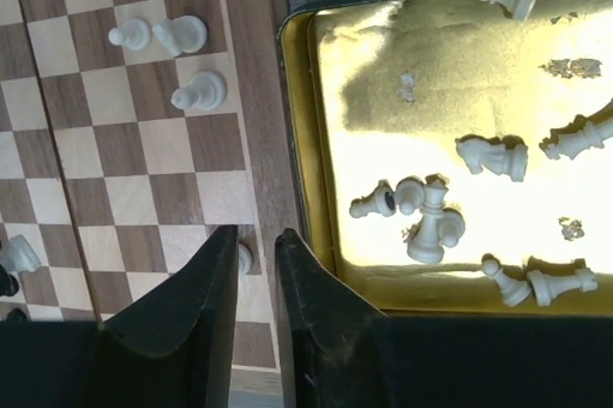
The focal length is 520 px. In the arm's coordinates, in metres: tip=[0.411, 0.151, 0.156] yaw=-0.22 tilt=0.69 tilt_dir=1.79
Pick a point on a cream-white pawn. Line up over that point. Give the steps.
Cream-white pawn: at (551, 285)
Spot straight below the gripper: (344, 146)
Error right in the image ≈ 0.105 m
Error up in the image ≈ -0.060 m
Image right, in the arm's axes = (cos(yaw), sin(yaw)) = (cos(-0.22), sin(-0.22)) = (0.976, -0.218)
Image up, in the arm's axes = (-sin(yaw), cos(yaw)) = (0.218, 0.976)
Move = error right × image right + error up × image up = 0.105 × (0.976, -0.218) + (-0.060) × (0.218, 0.976) = (0.089, -0.081) m
New position = tip + move = (0.411, 0.151) + (0.089, -0.081) = (0.500, 0.070) m
Distance to move = √(0.089² + (-0.081)²) = 0.120 m
Lined up before moving (within 0.02 m)? 0.120 ≥ 0.02, so no
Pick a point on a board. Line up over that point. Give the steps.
Board: at (112, 175)
Spot straight below the gripper: (344, 146)
Error right in the image ≈ -0.130 m
Error up in the image ≈ -0.022 m
Image right, in the arm's axes = (cos(yaw), sin(yaw)) = (cos(-0.22), sin(-0.22)) = (0.976, -0.218)
Image up, in the arm's axes = (-sin(yaw), cos(yaw)) = (0.218, 0.976)
Move = error right × image right + error up × image up = -0.130 × (0.976, -0.218) + (-0.022) × (0.218, 0.976) = (-0.132, 0.007) m
New position = tip + move = (0.411, 0.151) + (-0.132, 0.007) = (0.279, 0.158) m
Distance to move = √((-0.132)² + 0.007²) = 0.132 m
Lined up before moving (within 0.02 m)? 0.132 ≥ 0.02, so no
